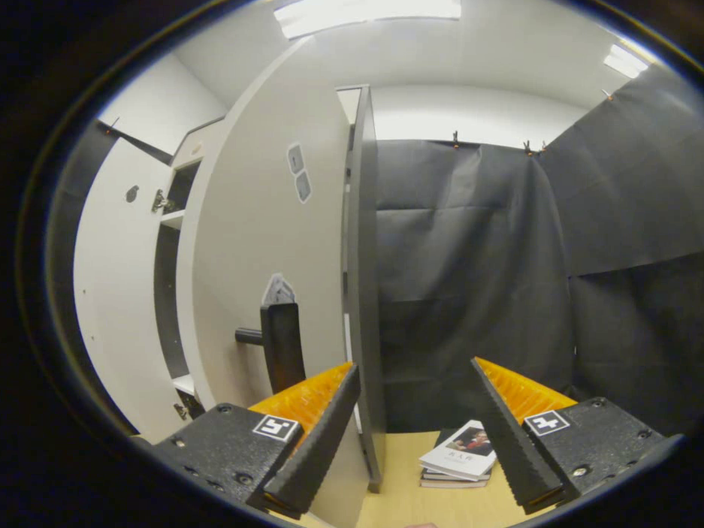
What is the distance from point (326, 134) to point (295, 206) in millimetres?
149

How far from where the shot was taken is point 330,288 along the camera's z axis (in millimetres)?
307

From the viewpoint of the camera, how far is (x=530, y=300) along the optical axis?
2.362ft

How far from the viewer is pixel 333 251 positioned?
1.041ft

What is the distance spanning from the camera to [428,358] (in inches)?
31.80

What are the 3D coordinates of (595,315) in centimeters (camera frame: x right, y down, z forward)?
(84.9, 21.4, 50.2)

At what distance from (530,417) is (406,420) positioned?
1.007 metres

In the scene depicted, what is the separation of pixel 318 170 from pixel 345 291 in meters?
0.187

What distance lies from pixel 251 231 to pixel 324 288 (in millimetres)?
141

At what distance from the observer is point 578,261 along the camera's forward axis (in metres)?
0.591

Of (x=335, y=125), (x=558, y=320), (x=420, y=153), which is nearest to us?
(x=335, y=125)

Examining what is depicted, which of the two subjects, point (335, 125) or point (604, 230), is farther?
point (604, 230)

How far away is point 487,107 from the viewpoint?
90.2cm

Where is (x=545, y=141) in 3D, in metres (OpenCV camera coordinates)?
(0.919, -0.736, 0.763)

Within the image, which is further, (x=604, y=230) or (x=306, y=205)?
(x=604, y=230)

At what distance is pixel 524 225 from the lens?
0.756 metres

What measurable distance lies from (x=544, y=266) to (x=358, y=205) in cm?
80.6

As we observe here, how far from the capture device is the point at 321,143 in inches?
10.83

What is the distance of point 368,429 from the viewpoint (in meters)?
0.300

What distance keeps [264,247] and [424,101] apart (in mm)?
1347

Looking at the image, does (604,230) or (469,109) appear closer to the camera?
(604,230)

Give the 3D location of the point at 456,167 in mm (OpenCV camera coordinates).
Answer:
(420, -475, 873)

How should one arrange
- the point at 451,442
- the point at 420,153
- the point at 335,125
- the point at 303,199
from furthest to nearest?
the point at 420,153 → the point at 451,442 → the point at 335,125 → the point at 303,199
